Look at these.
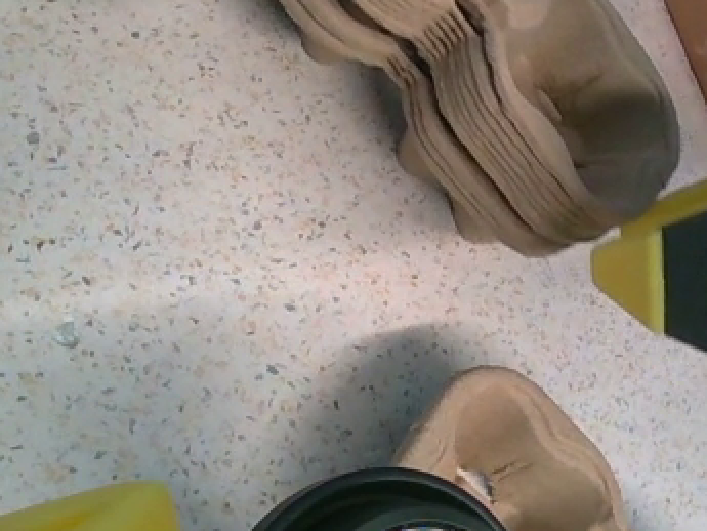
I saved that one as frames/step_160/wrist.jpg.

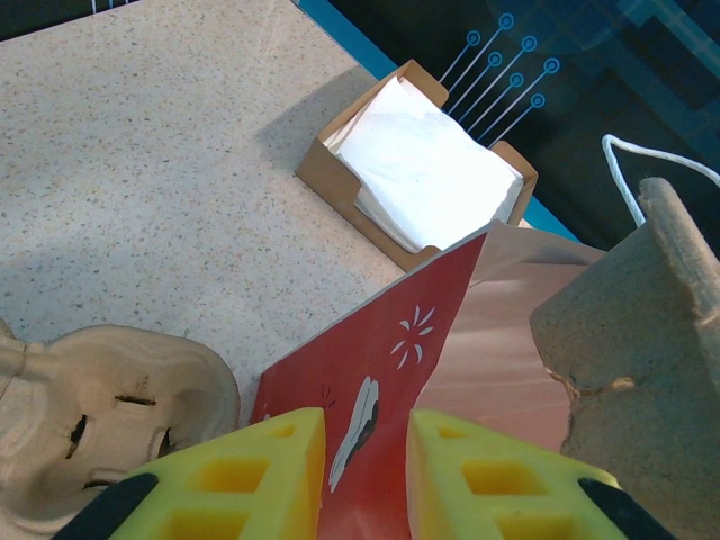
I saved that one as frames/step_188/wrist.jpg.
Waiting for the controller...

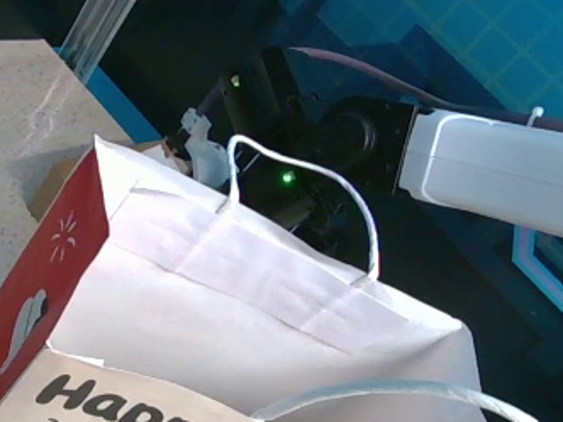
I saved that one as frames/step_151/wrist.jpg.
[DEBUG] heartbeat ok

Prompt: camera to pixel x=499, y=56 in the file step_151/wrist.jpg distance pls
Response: approximately 65.4 centimeters

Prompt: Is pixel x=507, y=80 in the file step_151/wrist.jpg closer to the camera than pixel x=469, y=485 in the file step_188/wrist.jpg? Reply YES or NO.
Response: NO

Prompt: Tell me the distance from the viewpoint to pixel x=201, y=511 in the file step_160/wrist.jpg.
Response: approximately 28.1 centimeters

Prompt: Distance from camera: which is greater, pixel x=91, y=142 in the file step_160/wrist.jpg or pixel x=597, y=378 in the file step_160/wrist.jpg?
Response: pixel x=597, y=378 in the file step_160/wrist.jpg

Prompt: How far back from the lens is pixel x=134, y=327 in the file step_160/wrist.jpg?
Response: approximately 29.0 centimeters

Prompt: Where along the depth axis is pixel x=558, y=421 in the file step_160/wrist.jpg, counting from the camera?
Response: approximately 31.5 centimeters

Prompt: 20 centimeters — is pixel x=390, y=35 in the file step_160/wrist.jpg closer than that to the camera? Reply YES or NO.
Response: NO

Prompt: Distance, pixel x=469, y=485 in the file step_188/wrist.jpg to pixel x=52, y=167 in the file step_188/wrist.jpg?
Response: approximately 38.9 centimeters

